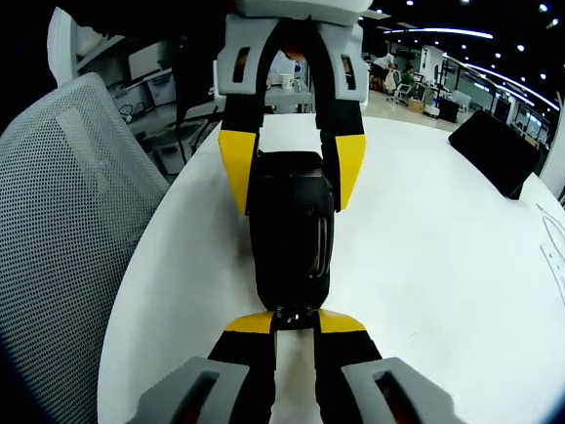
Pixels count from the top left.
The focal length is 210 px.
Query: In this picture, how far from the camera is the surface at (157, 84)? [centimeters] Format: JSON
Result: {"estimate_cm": 93.1}
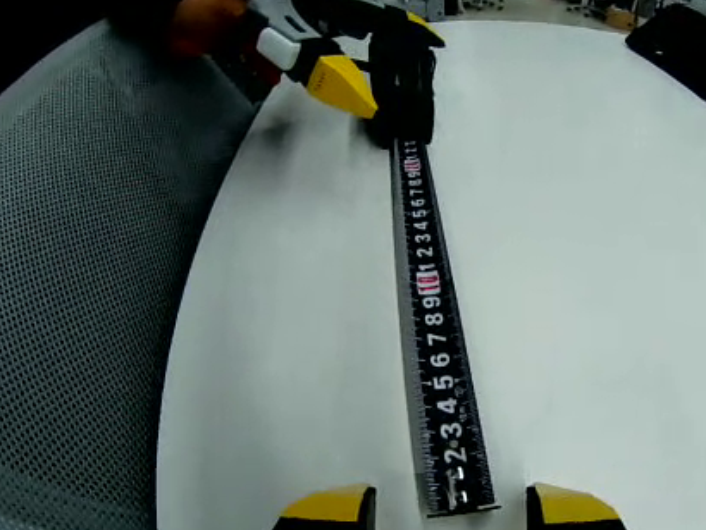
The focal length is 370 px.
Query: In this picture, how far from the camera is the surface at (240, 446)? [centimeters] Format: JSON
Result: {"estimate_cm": 15.1}
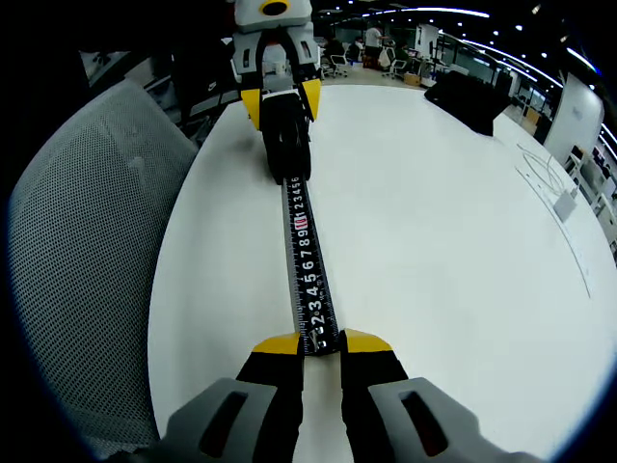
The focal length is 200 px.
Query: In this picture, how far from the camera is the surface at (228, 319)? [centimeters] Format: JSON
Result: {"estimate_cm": 13.3}
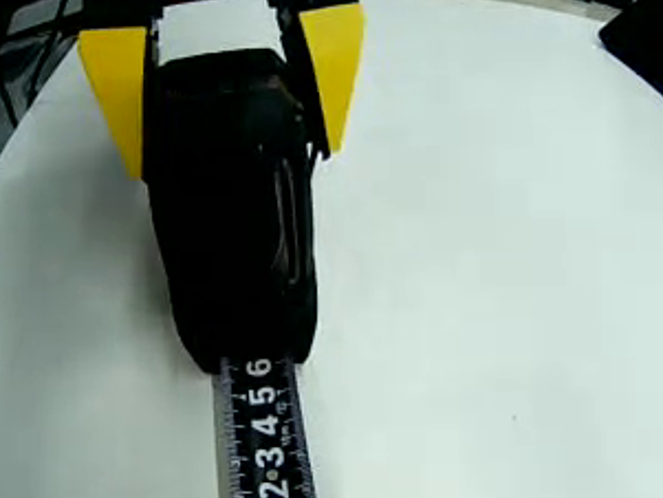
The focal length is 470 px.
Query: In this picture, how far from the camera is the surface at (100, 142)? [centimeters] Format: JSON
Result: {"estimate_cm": 24.4}
